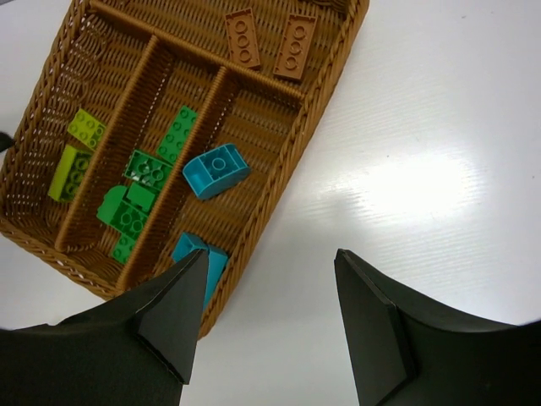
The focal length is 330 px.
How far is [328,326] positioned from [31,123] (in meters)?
0.394

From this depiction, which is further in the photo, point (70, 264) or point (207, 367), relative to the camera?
point (207, 367)

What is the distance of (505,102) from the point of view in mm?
327

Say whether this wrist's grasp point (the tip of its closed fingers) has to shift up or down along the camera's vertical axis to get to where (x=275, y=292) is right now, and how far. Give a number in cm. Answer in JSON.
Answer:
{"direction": "down", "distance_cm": 7.3}

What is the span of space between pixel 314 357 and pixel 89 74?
0.420 metres

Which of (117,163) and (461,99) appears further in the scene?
(117,163)

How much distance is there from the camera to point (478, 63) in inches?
13.05

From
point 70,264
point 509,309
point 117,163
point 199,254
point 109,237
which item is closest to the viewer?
point 199,254

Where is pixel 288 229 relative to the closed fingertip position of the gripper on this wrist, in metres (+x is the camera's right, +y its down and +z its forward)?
(0.016, 0.003, 0.217)

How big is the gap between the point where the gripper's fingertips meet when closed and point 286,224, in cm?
21.8

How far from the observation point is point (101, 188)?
1.209 ft

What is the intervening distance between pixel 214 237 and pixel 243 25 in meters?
0.234

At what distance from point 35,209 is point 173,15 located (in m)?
0.289

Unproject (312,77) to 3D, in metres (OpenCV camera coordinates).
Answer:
(0.038, -0.139, 0.355)

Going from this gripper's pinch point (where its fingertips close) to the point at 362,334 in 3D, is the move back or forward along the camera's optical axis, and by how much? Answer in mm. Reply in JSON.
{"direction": "back", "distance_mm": 44}

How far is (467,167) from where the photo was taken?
0.333 metres

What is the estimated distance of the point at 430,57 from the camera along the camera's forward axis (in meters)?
0.340

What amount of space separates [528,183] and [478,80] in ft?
0.373

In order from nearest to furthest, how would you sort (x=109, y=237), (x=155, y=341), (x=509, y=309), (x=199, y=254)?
(x=155, y=341) < (x=199, y=254) < (x=509, y=309) < (x=109, y=237)

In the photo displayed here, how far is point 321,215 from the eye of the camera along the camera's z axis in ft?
1.181

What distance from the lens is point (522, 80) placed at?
0.324m

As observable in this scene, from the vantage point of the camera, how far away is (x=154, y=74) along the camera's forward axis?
361mm

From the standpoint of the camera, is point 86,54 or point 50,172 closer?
point 86,54

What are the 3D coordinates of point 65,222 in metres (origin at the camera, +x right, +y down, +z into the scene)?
(-0.223, 0.016, 0.348)

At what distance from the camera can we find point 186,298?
112 millimetres

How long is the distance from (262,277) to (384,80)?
0.817 feet

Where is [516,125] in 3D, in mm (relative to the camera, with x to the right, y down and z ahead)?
(237, -81, 325)
